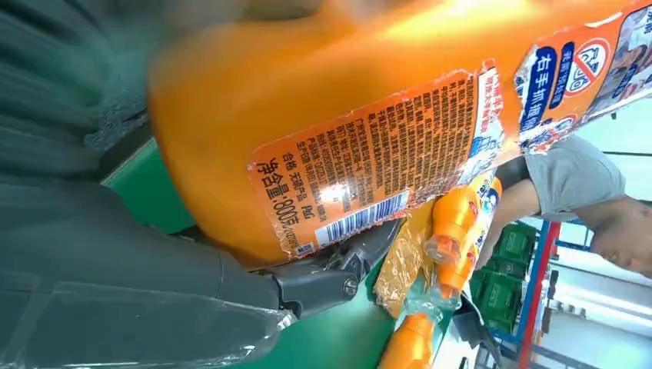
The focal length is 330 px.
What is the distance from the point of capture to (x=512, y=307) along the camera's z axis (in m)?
2.36

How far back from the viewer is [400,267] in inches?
20.30

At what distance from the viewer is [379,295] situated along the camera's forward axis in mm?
474

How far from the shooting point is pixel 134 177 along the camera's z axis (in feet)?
0.65

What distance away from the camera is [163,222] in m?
0.22

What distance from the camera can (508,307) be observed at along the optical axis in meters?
2.36

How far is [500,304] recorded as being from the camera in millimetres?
2374

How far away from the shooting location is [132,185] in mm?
197
